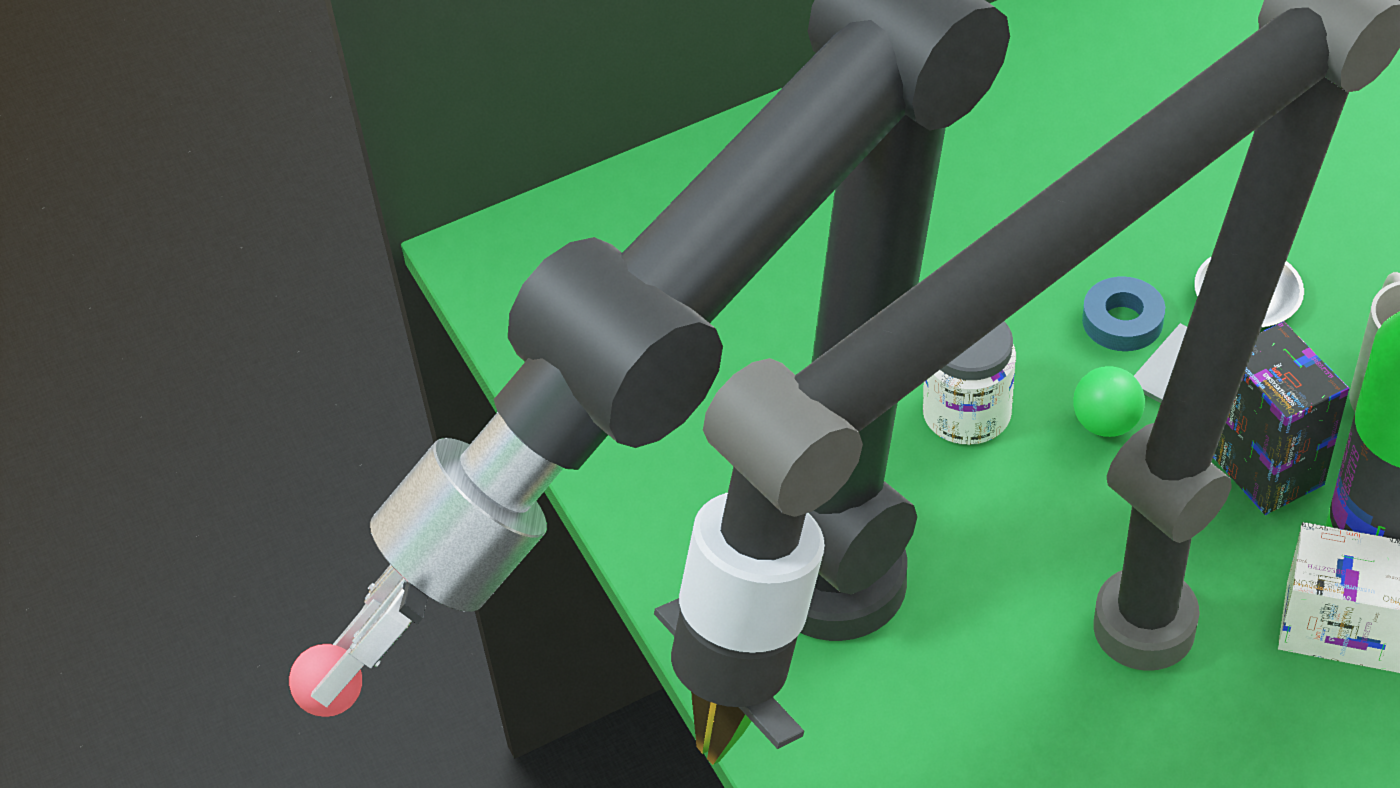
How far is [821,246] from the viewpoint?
1968mm

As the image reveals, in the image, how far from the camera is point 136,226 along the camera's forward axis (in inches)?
130.07

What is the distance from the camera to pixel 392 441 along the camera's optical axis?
3.014 m

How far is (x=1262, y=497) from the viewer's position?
1.747 metres

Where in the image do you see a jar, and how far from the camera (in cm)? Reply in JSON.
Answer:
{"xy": [973, 391], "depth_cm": 175.9}

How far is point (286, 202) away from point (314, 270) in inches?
5.97

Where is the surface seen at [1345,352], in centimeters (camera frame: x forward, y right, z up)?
(185.6, 53.6, 3.4)

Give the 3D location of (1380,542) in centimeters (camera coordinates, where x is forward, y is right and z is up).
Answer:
(163.8, 49.8, -10.9)

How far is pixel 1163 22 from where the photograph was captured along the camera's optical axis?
2.127 metres

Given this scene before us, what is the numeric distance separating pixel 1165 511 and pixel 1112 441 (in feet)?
0.960

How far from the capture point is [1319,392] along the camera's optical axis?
1676 mm

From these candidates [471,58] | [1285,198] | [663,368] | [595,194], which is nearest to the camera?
[663,368]

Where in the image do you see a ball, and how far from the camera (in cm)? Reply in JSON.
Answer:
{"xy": [314, 673], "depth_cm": 131.5}

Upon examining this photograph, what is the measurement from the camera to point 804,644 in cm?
170.6

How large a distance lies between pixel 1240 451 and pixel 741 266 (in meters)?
0.630

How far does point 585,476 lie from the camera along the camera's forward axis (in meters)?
1.821

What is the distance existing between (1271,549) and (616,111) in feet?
2.296

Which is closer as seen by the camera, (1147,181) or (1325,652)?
(1147,181)
